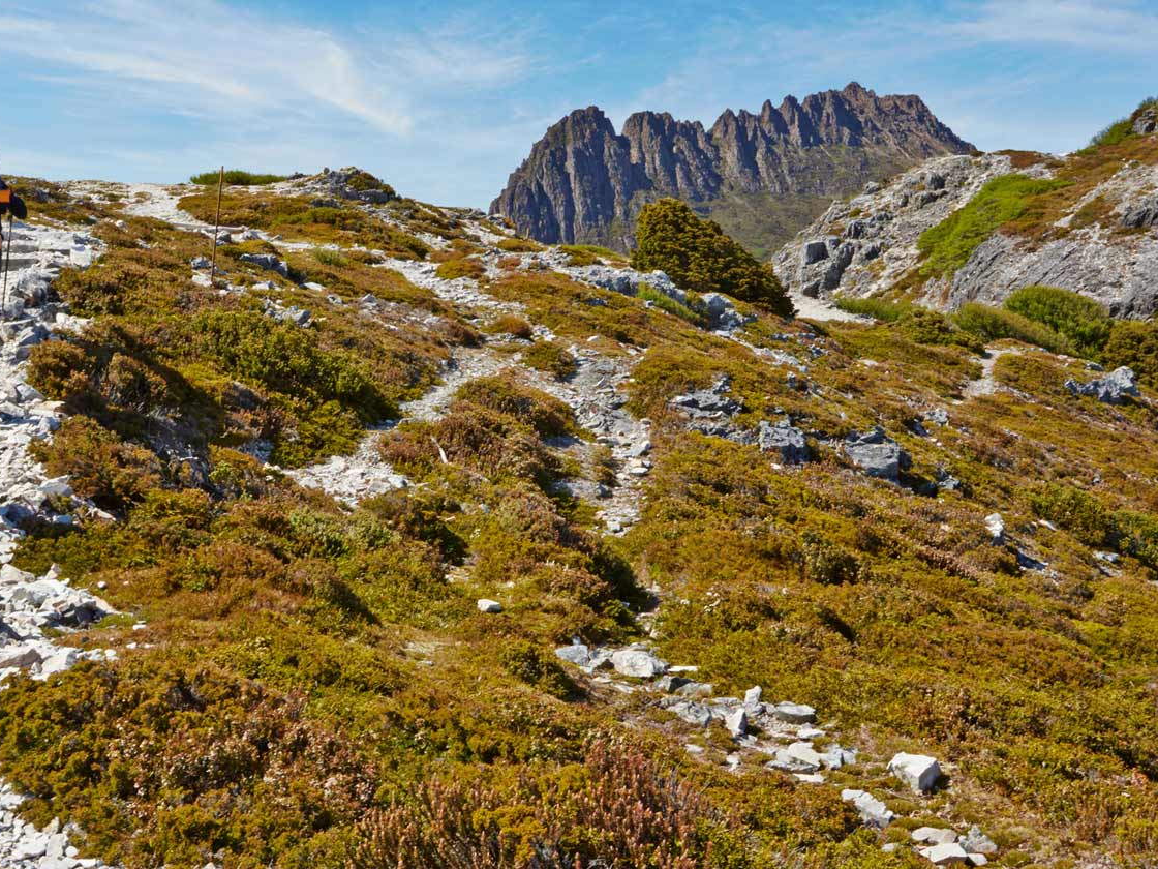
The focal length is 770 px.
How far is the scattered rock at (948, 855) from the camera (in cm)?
595.7
